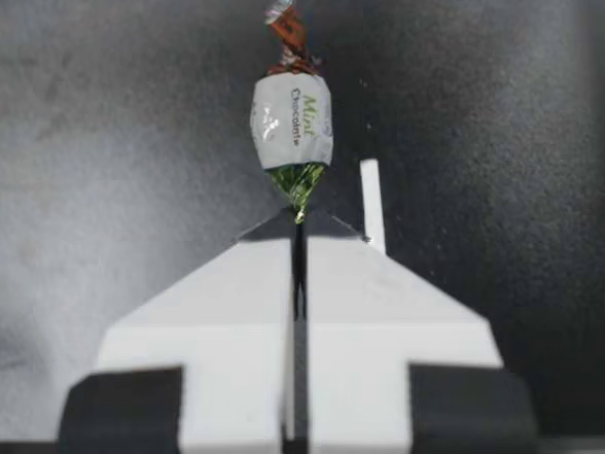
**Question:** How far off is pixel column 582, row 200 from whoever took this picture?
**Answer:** Around 13.7 inches.

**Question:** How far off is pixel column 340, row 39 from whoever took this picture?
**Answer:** Around 15.3 inches.

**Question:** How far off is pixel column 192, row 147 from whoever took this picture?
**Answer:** Around 15.0 inches.

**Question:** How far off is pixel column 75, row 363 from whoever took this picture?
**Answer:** Around 13.9 inches.

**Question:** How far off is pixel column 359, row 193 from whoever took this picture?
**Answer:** Around 14.2 inches.

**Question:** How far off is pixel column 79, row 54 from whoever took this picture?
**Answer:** Around 16.0 inches.

